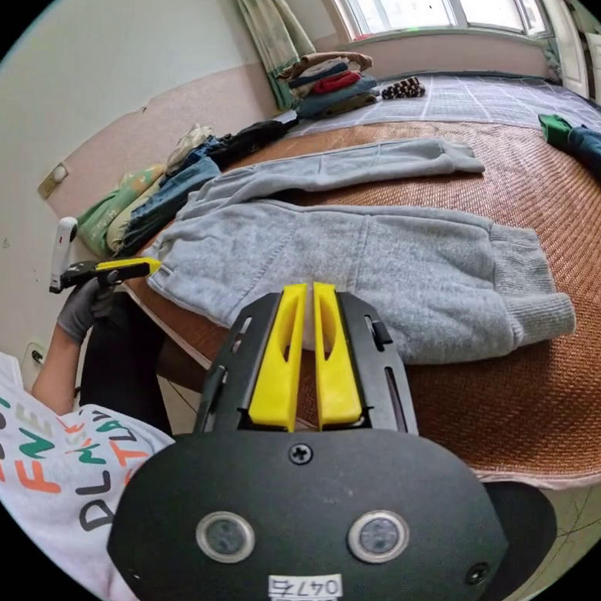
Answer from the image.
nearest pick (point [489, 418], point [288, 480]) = point [288, 480]
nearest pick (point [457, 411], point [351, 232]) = point [457, 411]
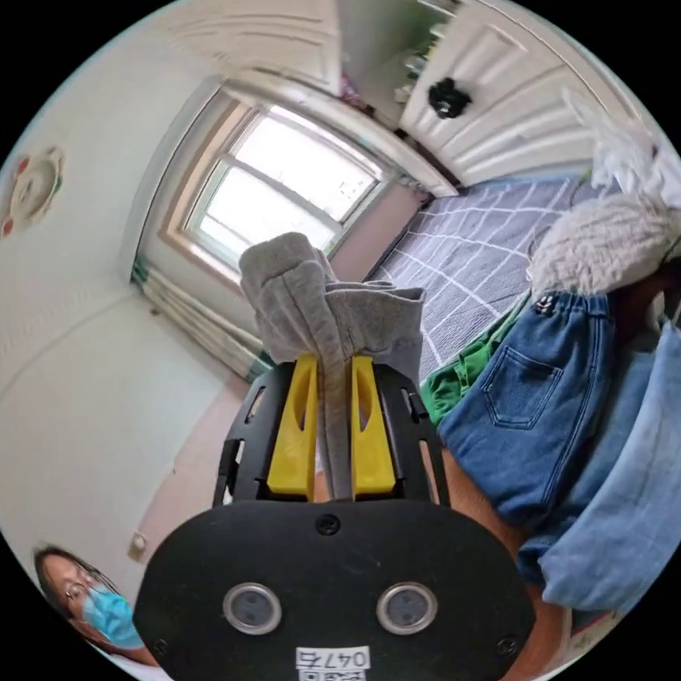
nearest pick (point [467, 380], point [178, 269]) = point [467, 380]
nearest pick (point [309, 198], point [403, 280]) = point [403, 280]
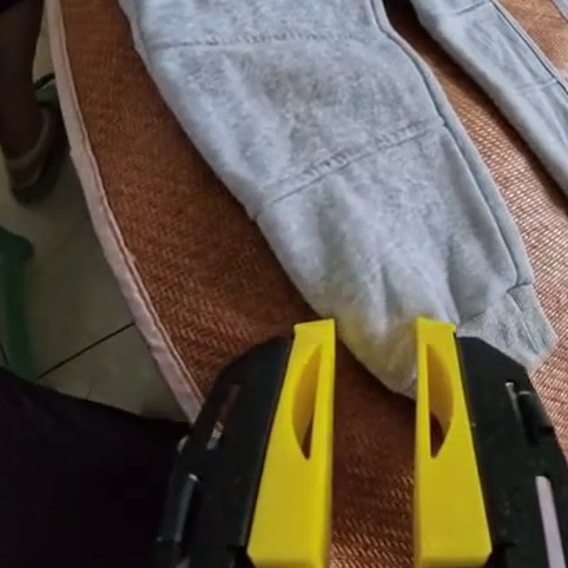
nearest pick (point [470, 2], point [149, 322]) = point [149, 322]
